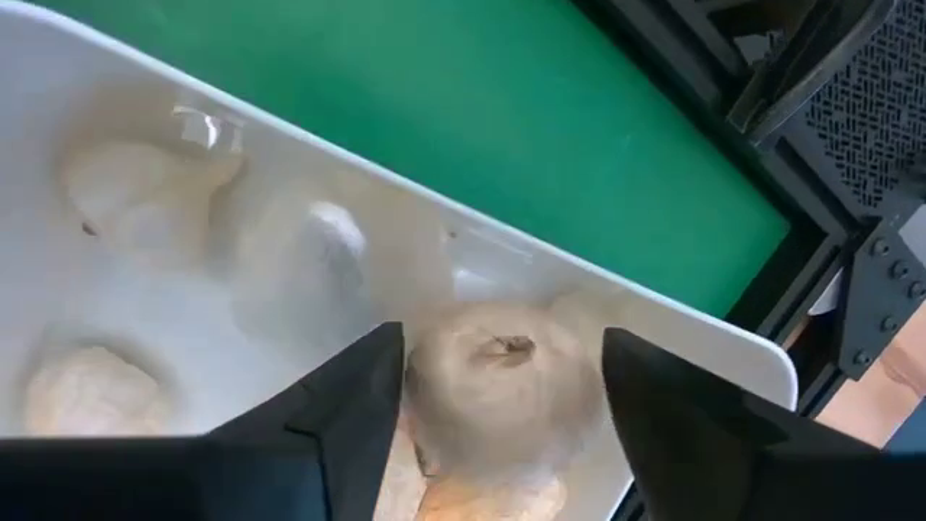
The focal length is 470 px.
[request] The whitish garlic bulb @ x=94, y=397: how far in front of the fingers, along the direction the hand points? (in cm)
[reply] The forward distance from the fingertips along the gripper's axis to the whitish garlic bulb @ x=94, y=397 is 1.0cm.
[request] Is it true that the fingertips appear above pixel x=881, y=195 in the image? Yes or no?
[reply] No.
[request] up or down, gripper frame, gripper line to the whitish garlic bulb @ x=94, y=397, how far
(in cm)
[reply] Relative to where the jaws point in the wrist view, the whitish garlic bulb @ x=94, y=397 is 2.4cm down.
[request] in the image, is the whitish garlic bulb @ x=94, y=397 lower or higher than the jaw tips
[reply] The whitish garlic bulb @ x=94, y=397 is lower in the image.
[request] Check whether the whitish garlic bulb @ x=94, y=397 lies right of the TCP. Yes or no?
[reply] No
